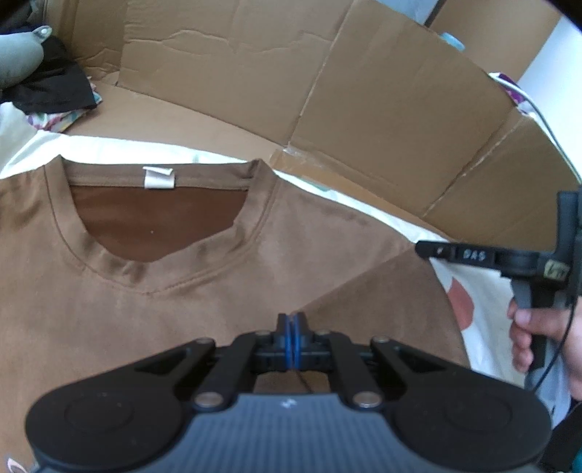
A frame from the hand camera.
> Please report the distance between the lens and the white sheet at 487,291. In inches, please. Leave out the unit.
11
> How far is it from the white sheet at 487,291 over to the brown T-shirt at 175,313? In inches, please. Leave out the unit.
14
> Depth-wise, which is further back, the brown T-shirt at 175,313 or the darker triangle at 393,302?
darker triangle
> What distance separates the spot at 210,115 from the camera? In inches, please. Leave out the unit.
13
> How far back from the spot at 241,171 is the spot at 234,80 along the optical axis? In inches, please. Leave out the unit.
2
